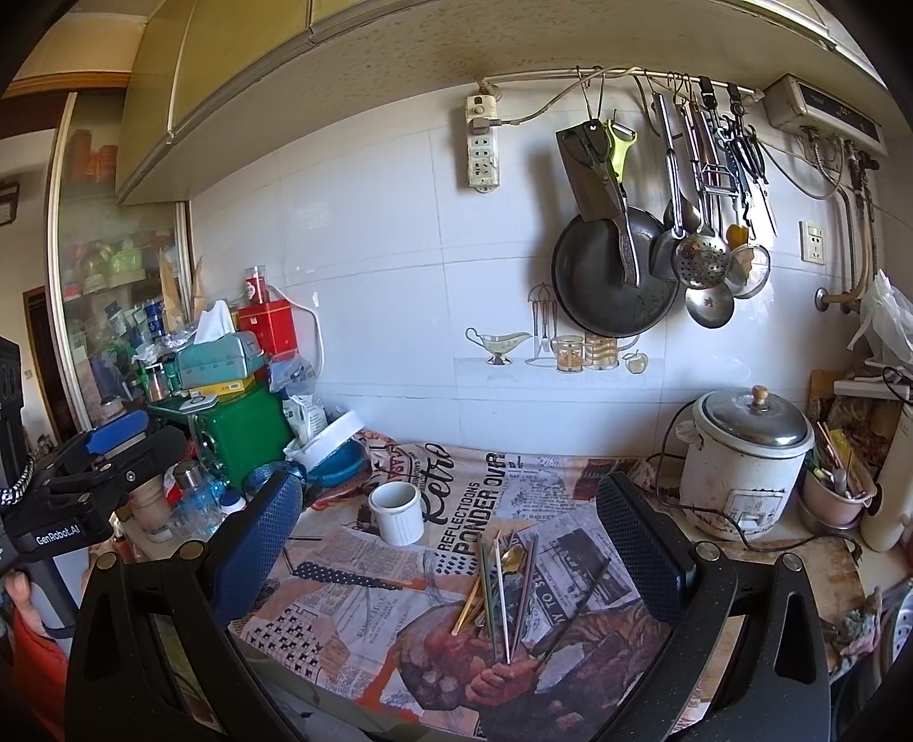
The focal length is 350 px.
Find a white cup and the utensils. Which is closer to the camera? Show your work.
White cup: at (399, 512), depth ≈ 54.8 cm
Utensils: at (503, 611), depth ≈ 41.7 cm
Depths: 41.7 < 54.8
Closer to the camera: utensils
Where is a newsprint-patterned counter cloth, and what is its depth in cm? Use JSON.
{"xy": [366, 605], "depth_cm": 45.1}
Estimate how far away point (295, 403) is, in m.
0.70
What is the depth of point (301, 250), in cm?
77.3
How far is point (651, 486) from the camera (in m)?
0.59
